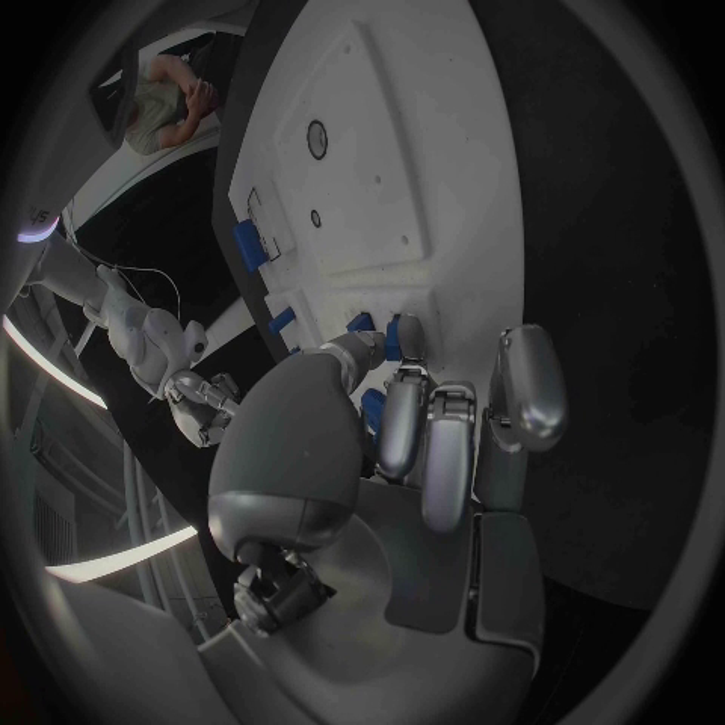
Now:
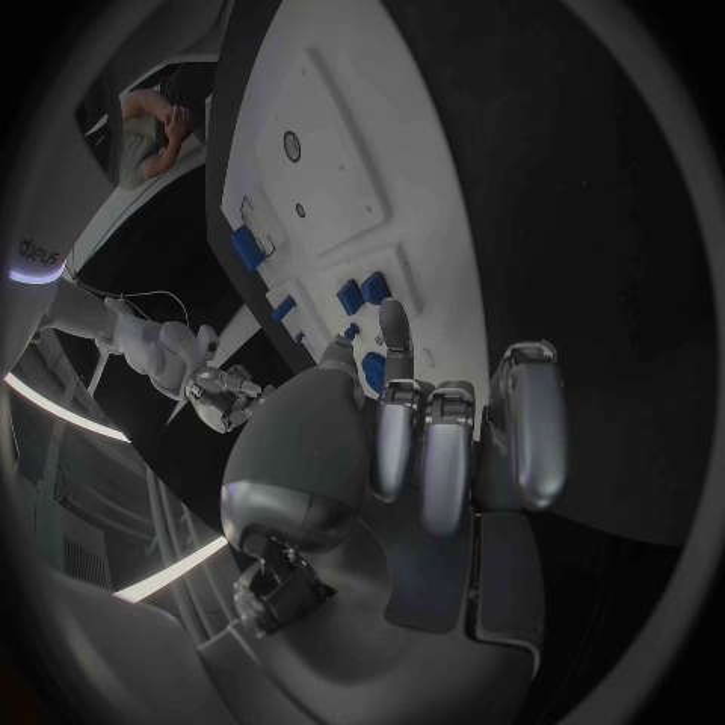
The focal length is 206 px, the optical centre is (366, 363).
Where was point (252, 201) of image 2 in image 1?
[261, 195]
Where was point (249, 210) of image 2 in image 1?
[257, 204]
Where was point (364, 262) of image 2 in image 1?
[386, 297]
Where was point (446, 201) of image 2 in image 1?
[501, 256]
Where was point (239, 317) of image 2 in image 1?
[233, 311]
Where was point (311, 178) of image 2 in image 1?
[336, 184]
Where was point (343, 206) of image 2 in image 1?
[371, 227]
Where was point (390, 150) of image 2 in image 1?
[444, 175]
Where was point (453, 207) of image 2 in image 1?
[509, 266]
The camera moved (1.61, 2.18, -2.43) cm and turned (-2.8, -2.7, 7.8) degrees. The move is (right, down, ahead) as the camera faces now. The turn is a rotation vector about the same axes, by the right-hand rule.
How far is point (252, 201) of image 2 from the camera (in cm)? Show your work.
Same point in image 1: (261, 195)
Lens distortion: too large to triangulate
Estimated depth ≈ 19.0 cm
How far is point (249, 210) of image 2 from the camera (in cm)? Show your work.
Same point in image 1: (257, 204)
Lens distortion: too large to triangulate
Estimated depth ≈ 20.0 cm
